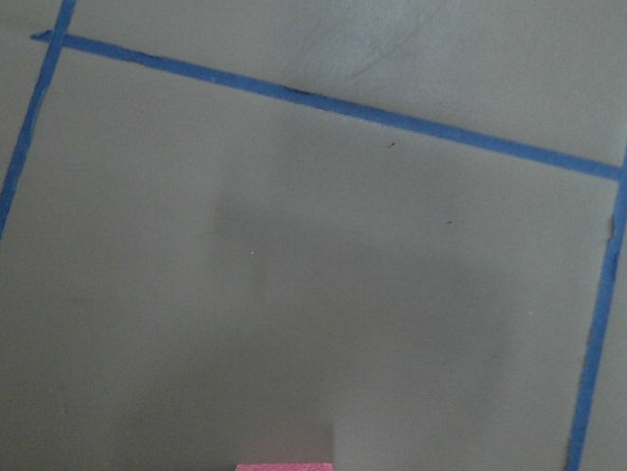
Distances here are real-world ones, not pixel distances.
Between the spot at (570,342) and the spot at (361,220), the distance is 0.159 m.
The spot at (361,220) is at a depth of 0.319 m.
The spot at (570,342) lies at roughly 0.314 m from the camera.
From the viewpoint of this photo, the spot at (254,174) is 0.321 m away.
The estimated depth of the spot at (197,244) from the camera is 0.317 m.
The segment joining the spot at (254,174) and the spot at (324,106) has a length of 0.067 m.
